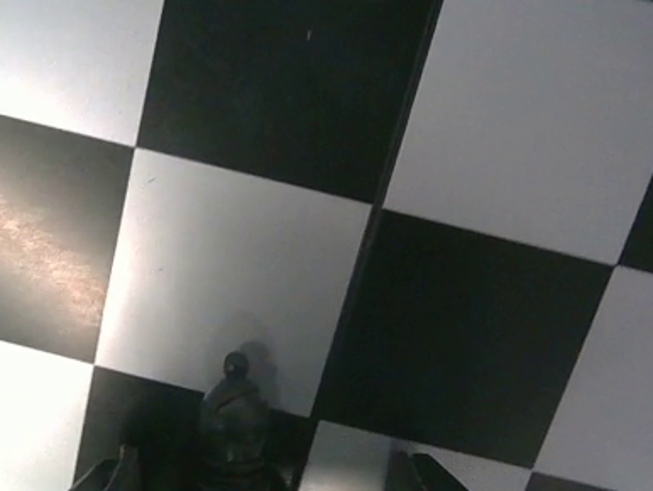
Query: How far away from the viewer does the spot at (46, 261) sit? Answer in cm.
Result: 8.7 centimeters
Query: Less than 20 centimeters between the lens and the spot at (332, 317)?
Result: yes
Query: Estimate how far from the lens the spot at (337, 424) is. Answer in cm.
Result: 9.5 centimeters
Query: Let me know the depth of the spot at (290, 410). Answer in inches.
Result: 3.7 inches
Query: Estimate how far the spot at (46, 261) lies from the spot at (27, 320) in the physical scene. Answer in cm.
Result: 0.9 centimeters
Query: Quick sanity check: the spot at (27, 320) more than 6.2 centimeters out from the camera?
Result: yes
